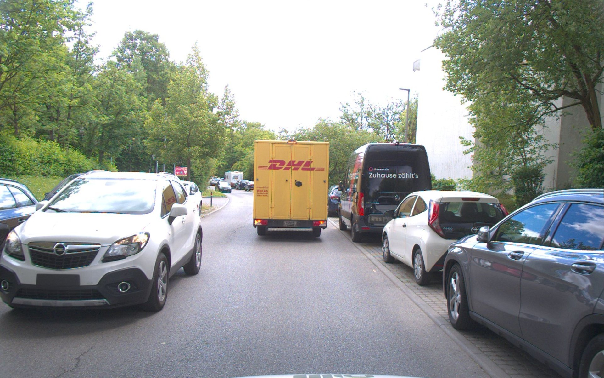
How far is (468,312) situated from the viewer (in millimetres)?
5391

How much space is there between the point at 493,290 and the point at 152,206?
16.9 feet

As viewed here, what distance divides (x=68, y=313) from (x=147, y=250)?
1097 mm

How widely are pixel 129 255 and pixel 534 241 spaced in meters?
4.26

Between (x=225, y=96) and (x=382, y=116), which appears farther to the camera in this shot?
(x=382, y=116)

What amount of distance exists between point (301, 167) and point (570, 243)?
10.3 meters

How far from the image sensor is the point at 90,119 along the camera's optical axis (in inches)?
1095

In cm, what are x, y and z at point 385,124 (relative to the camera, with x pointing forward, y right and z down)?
(6166, 950, -707)

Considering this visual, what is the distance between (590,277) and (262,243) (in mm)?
10674

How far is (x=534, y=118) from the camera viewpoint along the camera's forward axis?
53.8 ft

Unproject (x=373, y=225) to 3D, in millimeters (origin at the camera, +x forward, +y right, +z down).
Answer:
(12853, 1682, 939)

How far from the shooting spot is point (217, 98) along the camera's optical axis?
83.6ft

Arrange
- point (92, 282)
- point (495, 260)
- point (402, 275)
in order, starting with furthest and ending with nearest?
point (402, 275), point (92, 282), point (495, 260)

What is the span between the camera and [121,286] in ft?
18.7

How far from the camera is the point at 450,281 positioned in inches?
231

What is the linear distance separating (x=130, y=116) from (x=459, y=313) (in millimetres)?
32814

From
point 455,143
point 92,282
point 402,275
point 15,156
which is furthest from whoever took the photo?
point 455,143

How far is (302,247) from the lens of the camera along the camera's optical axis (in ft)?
42.3

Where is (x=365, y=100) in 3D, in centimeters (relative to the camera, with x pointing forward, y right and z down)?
(6506, 746, -1047)

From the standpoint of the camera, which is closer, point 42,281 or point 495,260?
point 495,260

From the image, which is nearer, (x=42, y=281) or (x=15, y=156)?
(x=42, y=281)

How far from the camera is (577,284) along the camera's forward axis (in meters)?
3.39

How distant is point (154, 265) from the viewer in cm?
593
